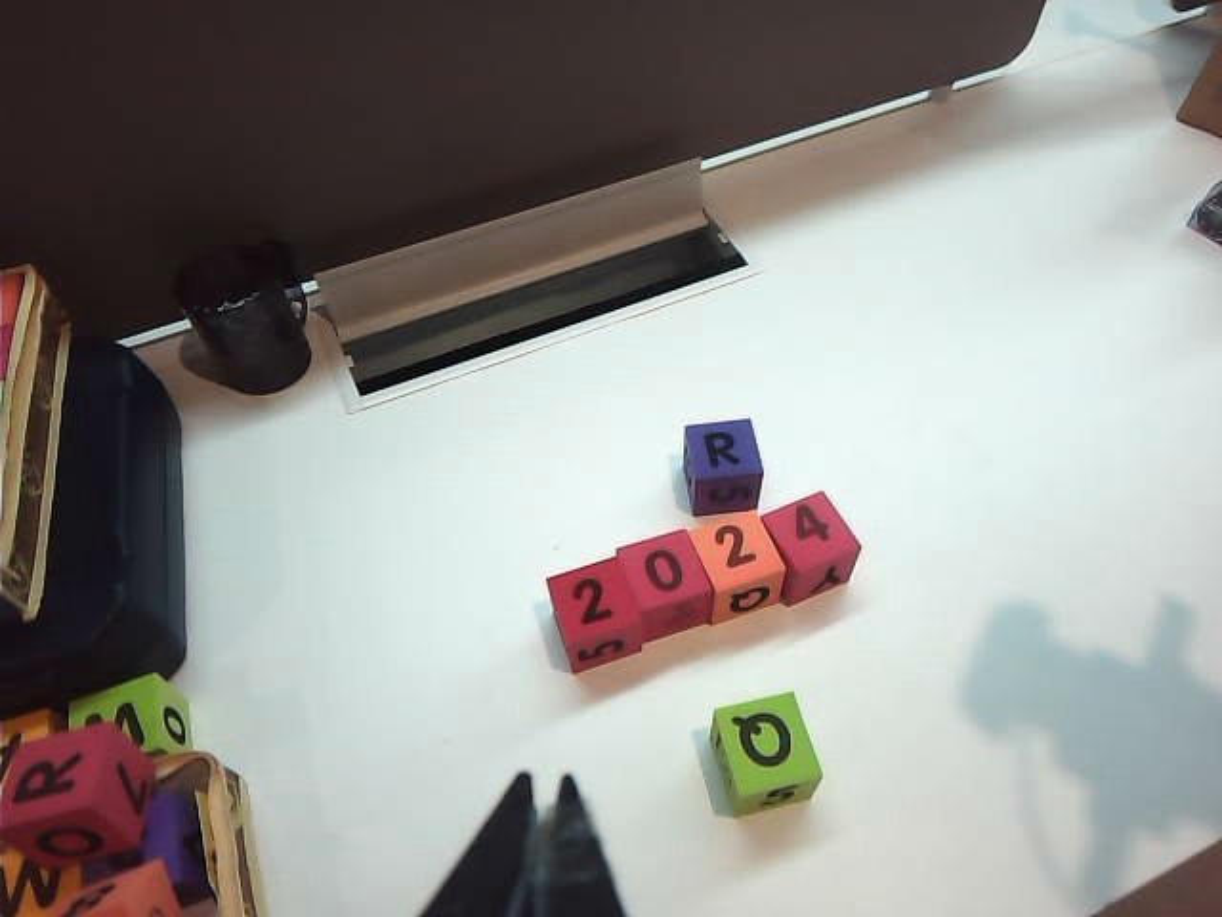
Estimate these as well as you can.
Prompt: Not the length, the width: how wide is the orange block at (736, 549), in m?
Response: about 0.049m

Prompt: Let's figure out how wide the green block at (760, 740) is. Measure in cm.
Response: about 5.3cm

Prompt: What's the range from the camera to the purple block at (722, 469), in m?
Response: about 0.619m

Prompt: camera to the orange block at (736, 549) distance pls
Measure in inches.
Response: about 22.8in

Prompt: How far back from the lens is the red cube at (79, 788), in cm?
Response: about 44.4cm

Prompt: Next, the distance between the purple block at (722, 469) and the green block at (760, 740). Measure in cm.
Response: about 19.4cm

